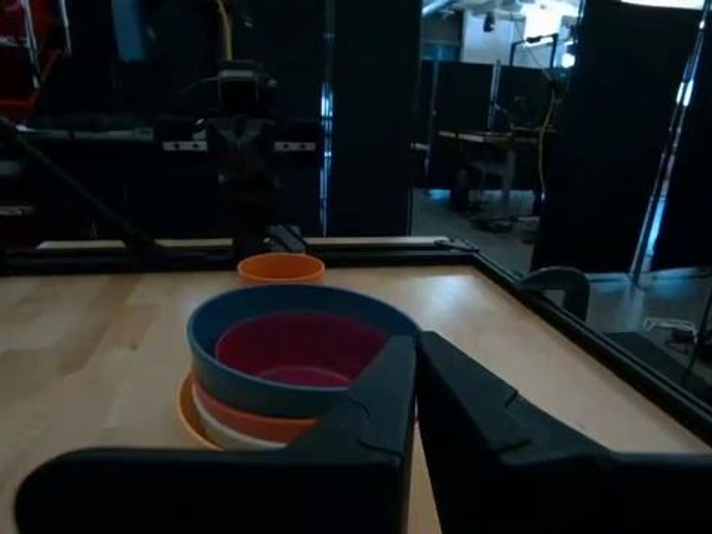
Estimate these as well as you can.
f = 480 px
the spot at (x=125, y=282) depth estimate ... 685 millimeters
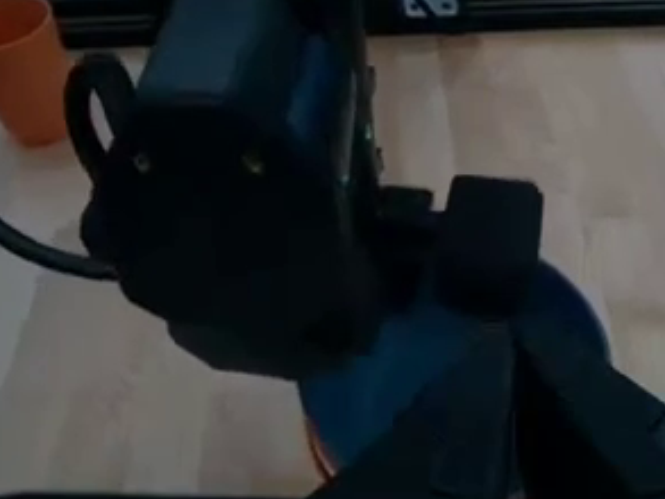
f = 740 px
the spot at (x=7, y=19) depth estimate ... 610 millimeters
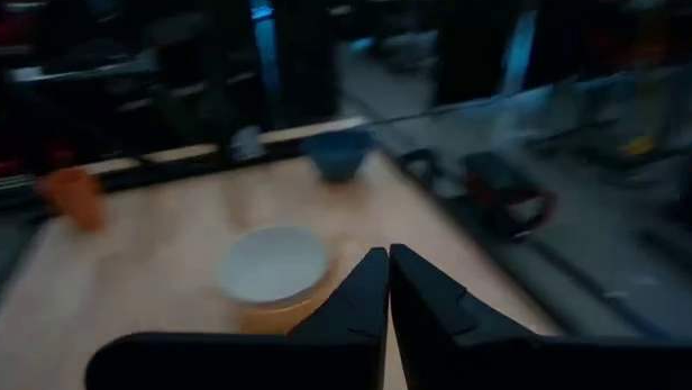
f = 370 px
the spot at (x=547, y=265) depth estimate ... 1710 millimeters
